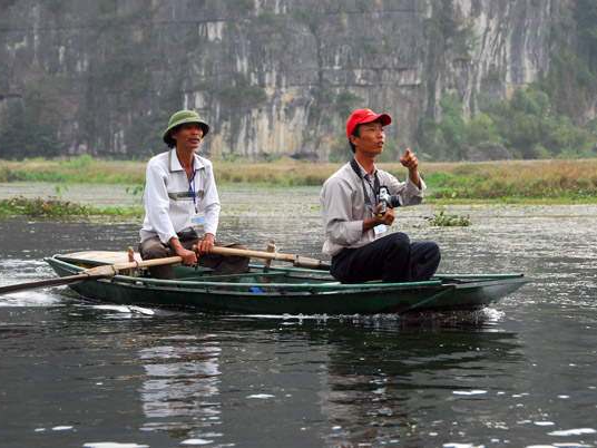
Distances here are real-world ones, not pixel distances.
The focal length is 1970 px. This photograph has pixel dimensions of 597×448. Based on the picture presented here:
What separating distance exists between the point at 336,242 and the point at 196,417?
431 centimetres

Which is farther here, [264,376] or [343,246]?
[343,246]

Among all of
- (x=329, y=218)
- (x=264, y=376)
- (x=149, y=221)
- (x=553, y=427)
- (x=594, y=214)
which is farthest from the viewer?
(x=594, y=214)

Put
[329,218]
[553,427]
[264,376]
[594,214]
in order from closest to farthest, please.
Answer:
[553,427] < [264,376] < [329,218] < [594,214]

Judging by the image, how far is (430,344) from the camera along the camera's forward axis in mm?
12712

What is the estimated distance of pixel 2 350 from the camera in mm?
12828

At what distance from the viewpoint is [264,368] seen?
1151 centimetres

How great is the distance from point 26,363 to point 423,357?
7.86ft

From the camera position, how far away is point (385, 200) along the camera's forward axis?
12.8 m

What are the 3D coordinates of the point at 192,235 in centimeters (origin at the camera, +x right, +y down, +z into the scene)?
(-87, 10, 1615)

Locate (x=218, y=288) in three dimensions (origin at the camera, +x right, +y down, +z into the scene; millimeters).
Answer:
(-659, 530, 16314)

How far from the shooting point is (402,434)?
337 inches

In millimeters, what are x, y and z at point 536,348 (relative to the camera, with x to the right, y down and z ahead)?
(1526, 797, 12649)

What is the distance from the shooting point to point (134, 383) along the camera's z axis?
34.9 feet

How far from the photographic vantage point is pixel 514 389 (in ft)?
33.8

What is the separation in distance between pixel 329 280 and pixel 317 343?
2933mm

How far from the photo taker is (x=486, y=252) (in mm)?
25300

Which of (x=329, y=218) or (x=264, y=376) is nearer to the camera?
(x=264, y=376)

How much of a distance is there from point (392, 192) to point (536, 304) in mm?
3437

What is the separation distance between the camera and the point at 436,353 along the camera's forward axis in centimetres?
1212

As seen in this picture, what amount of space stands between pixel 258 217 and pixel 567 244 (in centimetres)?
1501

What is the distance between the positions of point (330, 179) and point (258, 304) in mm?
1941

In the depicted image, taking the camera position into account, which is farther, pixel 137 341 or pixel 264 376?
pixel 137 341
